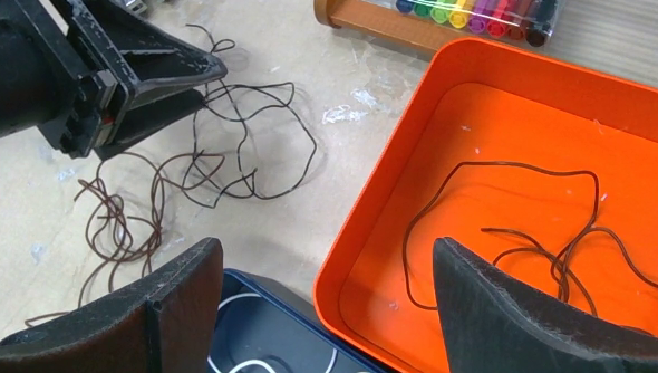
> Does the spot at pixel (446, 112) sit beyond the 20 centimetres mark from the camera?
yes
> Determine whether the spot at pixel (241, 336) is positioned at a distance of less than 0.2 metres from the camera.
no
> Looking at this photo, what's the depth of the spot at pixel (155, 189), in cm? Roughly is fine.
38
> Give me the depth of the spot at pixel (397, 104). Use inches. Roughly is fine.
14
